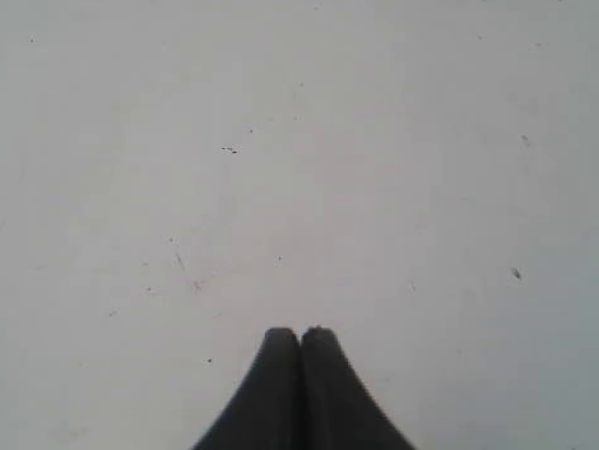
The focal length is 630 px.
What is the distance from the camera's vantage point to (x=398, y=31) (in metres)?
0.351

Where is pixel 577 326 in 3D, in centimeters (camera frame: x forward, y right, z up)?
(23.2, 10.1, -3.7)

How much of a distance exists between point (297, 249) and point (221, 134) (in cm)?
8.1

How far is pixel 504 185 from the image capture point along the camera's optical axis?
27.5 centimetres

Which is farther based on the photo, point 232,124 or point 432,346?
point 232,124

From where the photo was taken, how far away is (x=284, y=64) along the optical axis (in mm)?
341

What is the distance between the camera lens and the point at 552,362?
0.224m

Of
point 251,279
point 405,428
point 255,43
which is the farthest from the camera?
point 255,43

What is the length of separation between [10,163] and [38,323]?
0.318ft

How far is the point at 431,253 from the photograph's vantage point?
25.6cm

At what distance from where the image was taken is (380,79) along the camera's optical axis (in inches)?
12.85

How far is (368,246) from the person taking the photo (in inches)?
10.22

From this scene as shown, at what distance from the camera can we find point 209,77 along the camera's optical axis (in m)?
0.338

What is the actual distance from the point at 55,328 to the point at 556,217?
207 millimetres

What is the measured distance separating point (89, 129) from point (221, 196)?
3.40 inches

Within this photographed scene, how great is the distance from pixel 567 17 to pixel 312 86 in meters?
0.148

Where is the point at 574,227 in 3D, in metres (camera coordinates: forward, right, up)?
(0.259, 0.112, -0.001)

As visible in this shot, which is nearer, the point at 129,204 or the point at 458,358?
the point at 458,358

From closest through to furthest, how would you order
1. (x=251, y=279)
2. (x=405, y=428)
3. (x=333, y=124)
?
(x=405, y=428)
(x=251, y=279)
(x=333, y=124)

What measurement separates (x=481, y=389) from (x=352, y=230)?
0.268 ft

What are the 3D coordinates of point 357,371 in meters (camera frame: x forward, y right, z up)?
(0.227, 0.021, -0.053)

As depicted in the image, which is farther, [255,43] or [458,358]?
[255,43]

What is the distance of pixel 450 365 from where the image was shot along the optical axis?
226 mm
